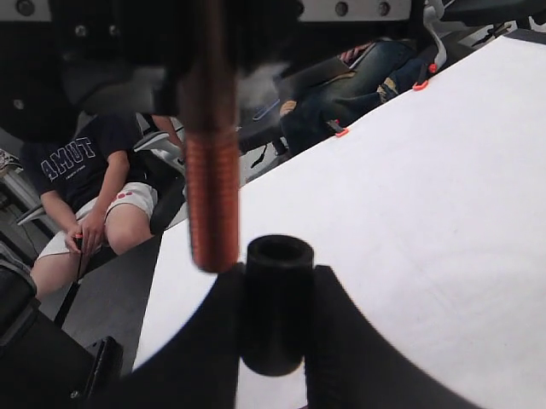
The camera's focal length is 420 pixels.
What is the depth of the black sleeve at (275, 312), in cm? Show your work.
Actual size ≈ 3.8 cm
Edges: (266, 375), (287, 235)
Size in pixels = √((287 - 266)² + (375 - 235)²) = 142 px
Depth = focal length × actual size / size in pixels = 420 × 3.8 / 142 = 11.2 cm
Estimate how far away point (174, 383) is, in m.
0.067
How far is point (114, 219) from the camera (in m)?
1.408
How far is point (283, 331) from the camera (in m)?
0.111
